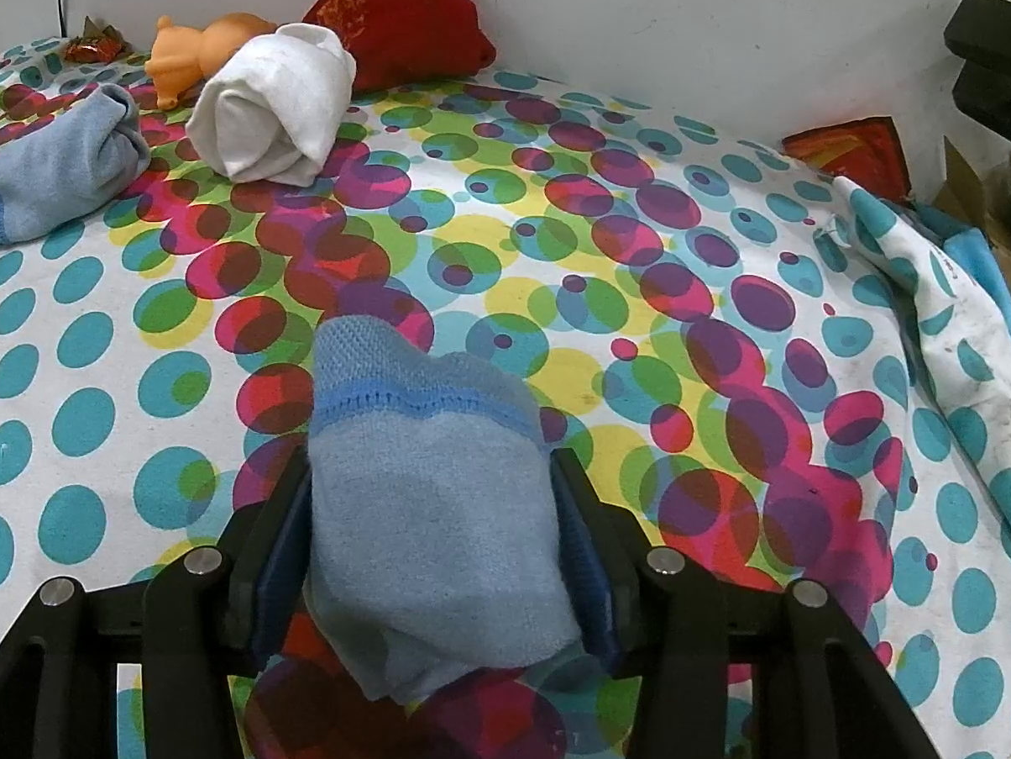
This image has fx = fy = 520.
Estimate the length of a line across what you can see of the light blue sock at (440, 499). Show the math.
True span ~ 4.4 cm
Opposite edges: (311, 521), (552, 481)
Span in the image = sqrt((552 - 311)**2 + (521 - 481)**2) = 244 px
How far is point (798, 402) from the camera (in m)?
0.138
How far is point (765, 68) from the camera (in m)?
0.213
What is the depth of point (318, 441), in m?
0.093
